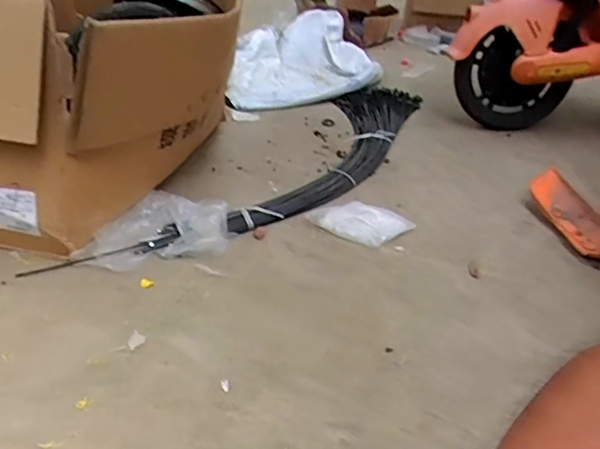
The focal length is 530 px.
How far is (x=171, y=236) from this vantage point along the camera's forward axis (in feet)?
3.73

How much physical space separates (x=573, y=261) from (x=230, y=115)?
1.12 metres

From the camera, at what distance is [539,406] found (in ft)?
0.96

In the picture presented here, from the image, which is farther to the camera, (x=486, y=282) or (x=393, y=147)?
(x=393, y=147)

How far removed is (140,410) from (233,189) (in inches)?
30.52

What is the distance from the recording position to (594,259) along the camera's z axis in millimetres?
1205

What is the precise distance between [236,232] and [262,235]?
61mm

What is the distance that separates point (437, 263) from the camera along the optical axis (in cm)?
119.0

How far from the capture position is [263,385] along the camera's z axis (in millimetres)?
851

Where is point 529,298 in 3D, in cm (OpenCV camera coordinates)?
(47.0, 15.2, 107.9)

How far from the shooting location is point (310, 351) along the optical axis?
3.051 feet

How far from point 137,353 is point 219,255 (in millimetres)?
296

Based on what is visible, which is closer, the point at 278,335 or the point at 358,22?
the point at 278,335

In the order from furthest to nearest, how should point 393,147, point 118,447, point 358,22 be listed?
1. point 358,22
2. point 393,147
3. point 118,447

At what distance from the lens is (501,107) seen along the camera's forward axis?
72.66 inches

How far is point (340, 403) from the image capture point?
2.730ft

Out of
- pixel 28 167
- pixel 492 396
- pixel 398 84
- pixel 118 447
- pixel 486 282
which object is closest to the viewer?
pixel 118 447

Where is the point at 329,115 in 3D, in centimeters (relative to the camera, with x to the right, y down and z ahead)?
(10.4, -37.9, 183.1)

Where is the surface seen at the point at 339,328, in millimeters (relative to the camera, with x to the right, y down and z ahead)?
(73, 194, 989)

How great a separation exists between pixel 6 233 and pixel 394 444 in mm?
847

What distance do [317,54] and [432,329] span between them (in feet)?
5.12

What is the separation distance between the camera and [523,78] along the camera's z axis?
1.69 meters

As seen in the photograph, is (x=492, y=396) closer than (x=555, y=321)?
Yes
